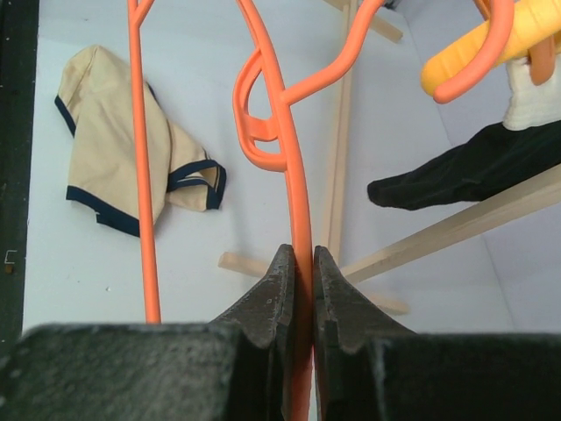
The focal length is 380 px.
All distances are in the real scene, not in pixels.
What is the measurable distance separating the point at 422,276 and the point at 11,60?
0.608 meters

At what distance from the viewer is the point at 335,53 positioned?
2.300 ft

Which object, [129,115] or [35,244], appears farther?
[129,115]

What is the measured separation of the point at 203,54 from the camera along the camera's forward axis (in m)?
0.568

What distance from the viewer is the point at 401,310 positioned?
20.86 inches

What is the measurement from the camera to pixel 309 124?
60.3 cm

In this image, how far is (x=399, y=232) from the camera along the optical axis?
594mm

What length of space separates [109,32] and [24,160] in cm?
21.4

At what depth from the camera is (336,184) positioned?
0.567m

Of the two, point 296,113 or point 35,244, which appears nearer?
point 35,244

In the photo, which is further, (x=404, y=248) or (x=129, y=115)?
(x=129, y=115)

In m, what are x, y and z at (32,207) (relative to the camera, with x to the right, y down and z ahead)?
(-0.249, -0.003, 0.399)

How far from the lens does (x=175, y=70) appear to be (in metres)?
0.537

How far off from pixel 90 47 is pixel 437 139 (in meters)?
0.609

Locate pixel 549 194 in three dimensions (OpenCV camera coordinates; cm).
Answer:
(17.5, -1.1, 23.2)

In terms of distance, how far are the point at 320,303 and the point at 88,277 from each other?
1.206ft

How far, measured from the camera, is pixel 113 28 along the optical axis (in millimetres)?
522
